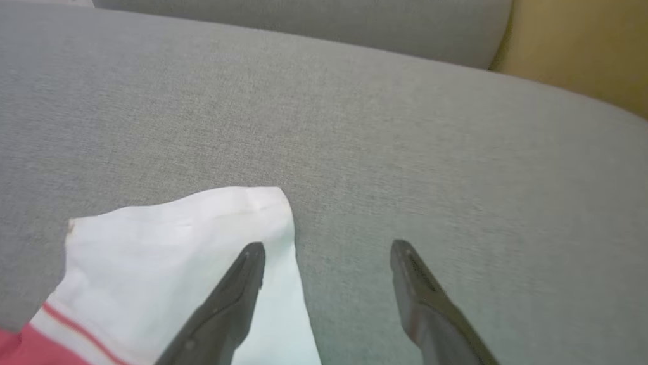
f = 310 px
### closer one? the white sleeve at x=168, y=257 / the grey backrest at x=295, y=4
The white sleeve.

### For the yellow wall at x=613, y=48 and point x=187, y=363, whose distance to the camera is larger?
The yellow wall at x=613, y=48.

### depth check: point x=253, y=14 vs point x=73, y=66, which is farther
Point x=253, y=14.

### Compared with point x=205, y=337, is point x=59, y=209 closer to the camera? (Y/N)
N.

